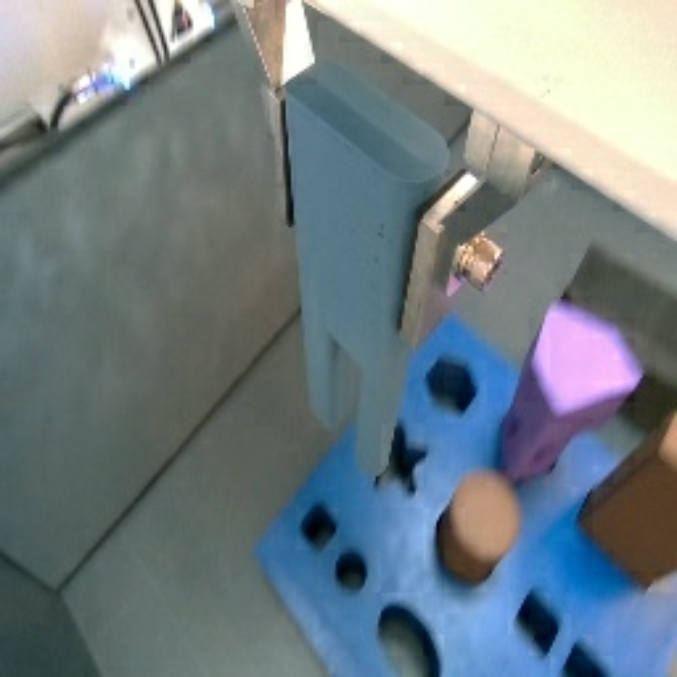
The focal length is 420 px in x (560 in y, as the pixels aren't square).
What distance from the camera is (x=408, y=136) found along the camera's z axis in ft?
0.421

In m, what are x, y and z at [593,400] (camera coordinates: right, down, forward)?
(0.144, 0.024, 0.225)

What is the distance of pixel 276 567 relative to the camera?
29.1 cm

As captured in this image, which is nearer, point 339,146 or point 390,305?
point 339,146

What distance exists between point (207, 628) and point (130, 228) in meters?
0.256

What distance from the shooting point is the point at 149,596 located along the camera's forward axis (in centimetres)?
33.3

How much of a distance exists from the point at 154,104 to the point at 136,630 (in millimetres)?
332

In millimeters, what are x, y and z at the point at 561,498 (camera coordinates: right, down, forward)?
(169, 86, 301)

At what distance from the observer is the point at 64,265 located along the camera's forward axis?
0.333m

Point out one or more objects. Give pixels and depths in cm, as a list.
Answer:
- board [358, 569]: 32.1 cm

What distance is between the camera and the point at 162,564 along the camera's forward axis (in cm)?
34.4

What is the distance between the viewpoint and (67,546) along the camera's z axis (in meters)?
0.337

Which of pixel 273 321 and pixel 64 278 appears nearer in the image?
pixel 64 278

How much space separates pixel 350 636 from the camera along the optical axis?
26.9 centimetres

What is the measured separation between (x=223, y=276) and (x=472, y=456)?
0.837 ft

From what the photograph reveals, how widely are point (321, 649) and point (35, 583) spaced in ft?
0.764

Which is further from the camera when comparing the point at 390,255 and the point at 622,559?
the point at 622,559

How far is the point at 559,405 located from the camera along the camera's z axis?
0.733 feet
